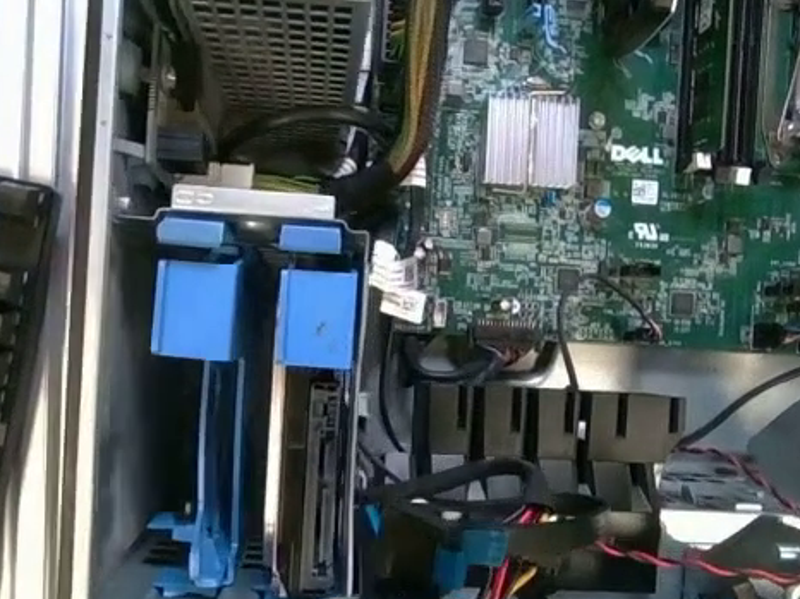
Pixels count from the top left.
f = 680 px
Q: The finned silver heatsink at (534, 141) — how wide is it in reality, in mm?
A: 45 mm
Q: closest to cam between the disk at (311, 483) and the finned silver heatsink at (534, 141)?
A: the disk
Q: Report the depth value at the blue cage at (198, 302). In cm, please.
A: 18.5 cm
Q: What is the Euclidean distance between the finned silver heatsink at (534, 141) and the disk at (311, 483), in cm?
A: 21.1 cm
